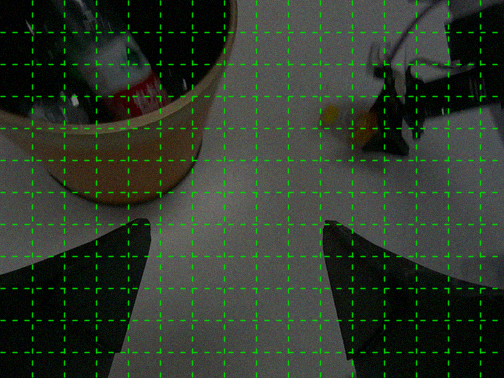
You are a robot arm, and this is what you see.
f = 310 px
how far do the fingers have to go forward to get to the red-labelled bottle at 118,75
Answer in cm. 18.6
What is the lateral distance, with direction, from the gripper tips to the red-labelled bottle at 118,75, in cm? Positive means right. -11.6
